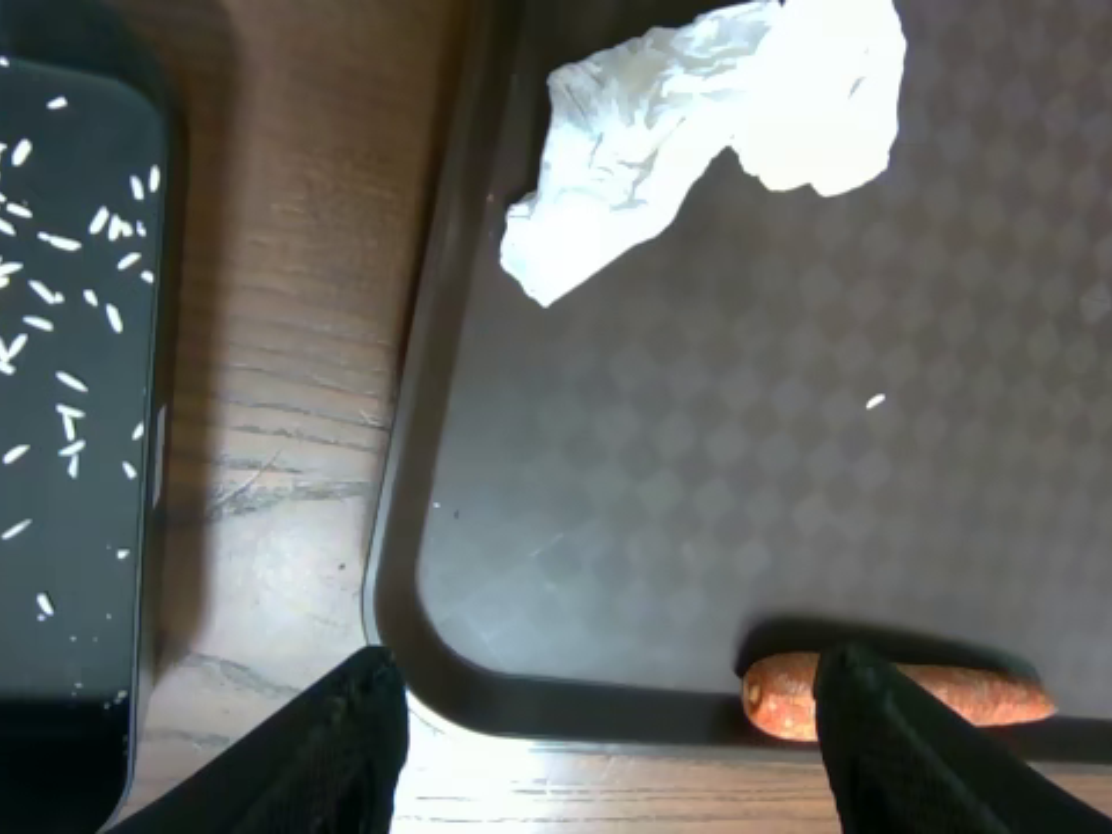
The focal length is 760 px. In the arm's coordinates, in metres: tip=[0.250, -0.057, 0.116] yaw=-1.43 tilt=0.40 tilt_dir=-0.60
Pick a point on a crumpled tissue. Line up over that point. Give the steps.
Crumpled tissue: pixel (705, 128)
Spot straight below the gripper: (481, 465)
Offset right in the image ≈ 0.052 m
Offset up in the image ≈ 0.089 m
Image right, in the arm's axes = (cos(yaw), sin(yaw)) = (cos(-1.43), sin(-1.43)) = (0.140, -0.990)
Image up, in the arm's axes = (-sin(yaw), cos(yaw)) = (0.990, 0.140)
Move = offset right * image right + offset up * image up = 0.052 * (0.140, -0.990) + 0.089 * (0.990, 0.140) = (0.095, -0.039) m
Target = tip + move = (0.250, -0.057) + (0.095, -0.039) = (0.345, -0.096) m
Distance to move = sqrt(0.095^2 + (-0.039)^2) = 0.103 m
Lined up before moving (within 0.02 m)? 0.103 >= 0.02, so no
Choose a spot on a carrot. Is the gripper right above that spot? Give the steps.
Carrot: pixel (978, 696)
Spot straight below the gripper: (481, 465)
Offset right in the image ≈ 0.166 m
Offset up in the image ≈ -0.086 m
Image right, in the arm's axes = (cos(yaw), sin(yaw)) = (cos(-1.43), sin(-1.43)) = (0.140, -0.990)
Image up, in the arm's axes = (-sin(yaw), cos(yaw)) = (0.990, 0.140)
Move = offset right * image right + offset up * image up = 0.166 * (0.140, -0.990) + (-0.086) * (0.990, 0.140) = (-0.062, -0.176) m
Target = tip + move = (0.250, -0.057) + (-0.062, -0.176) = (0.188, -0.233) m
Distance to move = sqrt((-0.062)^2 + (-0.176)^2) = 0.187 m
Lined up (within 0.02 m)? 0.187 >= 0.02, so no
